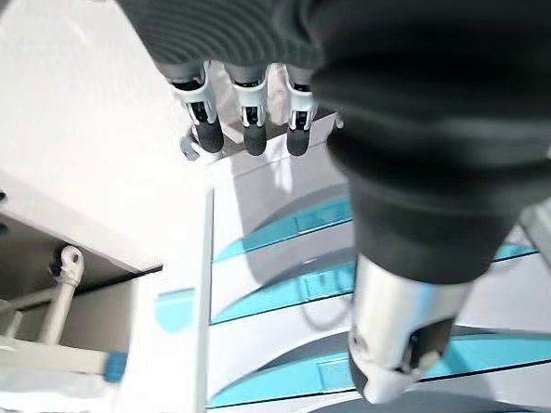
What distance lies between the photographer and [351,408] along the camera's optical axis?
282 millimetres

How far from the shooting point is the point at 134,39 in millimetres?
633

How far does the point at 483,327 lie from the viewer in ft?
0.947

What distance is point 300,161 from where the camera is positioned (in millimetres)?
559

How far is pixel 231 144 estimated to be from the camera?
2.411ft

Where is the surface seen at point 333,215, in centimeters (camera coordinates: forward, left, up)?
(44.2, -8.7, -1.5)

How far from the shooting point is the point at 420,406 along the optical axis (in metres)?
0.263

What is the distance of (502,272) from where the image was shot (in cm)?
31.3

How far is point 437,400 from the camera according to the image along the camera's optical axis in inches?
10.31

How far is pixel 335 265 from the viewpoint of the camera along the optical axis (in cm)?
38.9
